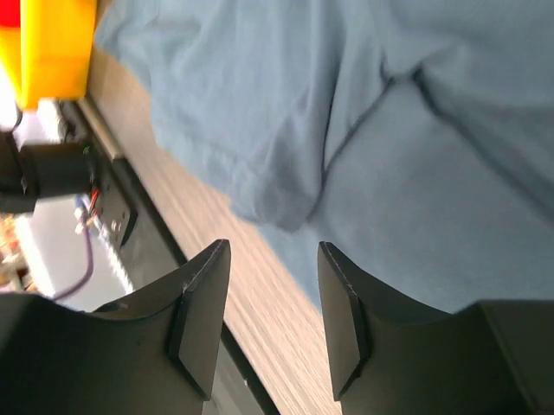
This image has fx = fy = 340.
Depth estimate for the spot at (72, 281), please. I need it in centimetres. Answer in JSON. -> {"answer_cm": 55.7}
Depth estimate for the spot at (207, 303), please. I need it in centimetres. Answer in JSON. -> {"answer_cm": 10.3}
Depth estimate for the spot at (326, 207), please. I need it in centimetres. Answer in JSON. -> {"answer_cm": 18.5}
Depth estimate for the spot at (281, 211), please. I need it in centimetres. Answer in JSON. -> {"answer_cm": 20.2}
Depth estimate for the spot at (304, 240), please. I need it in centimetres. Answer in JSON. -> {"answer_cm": 20.1}
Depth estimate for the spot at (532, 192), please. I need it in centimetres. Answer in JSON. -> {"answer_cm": 12.0}
